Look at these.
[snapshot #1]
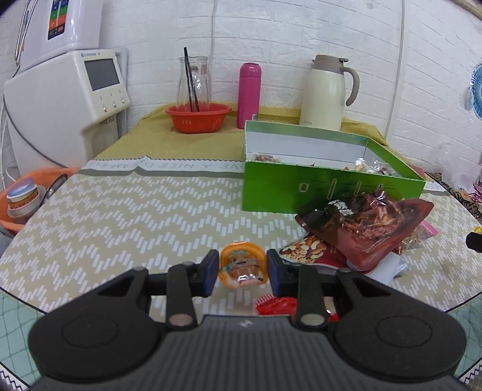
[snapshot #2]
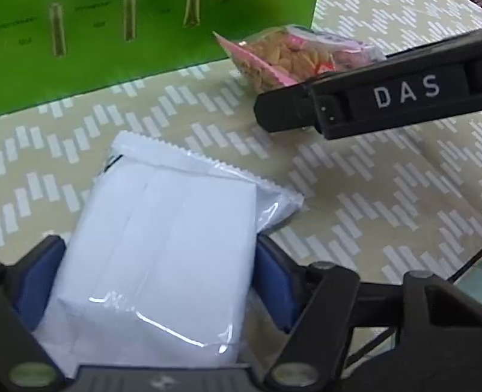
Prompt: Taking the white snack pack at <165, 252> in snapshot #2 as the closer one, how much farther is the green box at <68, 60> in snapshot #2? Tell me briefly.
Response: 2.9 inches, approximately.

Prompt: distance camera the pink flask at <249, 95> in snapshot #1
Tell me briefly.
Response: Estimated at 23.2 inches.

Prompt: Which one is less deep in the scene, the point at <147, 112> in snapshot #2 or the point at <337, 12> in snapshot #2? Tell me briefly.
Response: The point at <147, 112> in snapshot #2 is closer to the camera.

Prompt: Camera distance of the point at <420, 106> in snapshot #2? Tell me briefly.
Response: About 4.7 inches from the camera.

